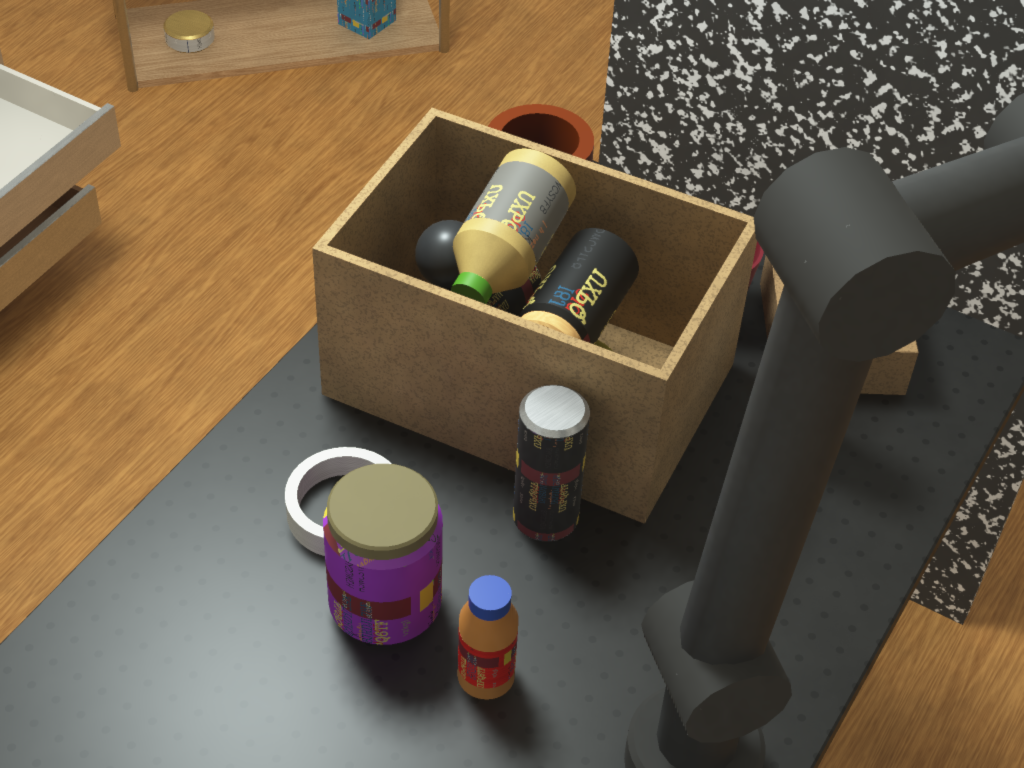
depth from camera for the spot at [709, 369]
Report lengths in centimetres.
Around 139cm

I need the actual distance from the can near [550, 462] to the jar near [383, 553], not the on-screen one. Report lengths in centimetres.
Around 16cm

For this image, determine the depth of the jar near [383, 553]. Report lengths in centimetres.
Around 119cm

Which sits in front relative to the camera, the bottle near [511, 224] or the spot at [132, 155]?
The bottle near [511, 224]

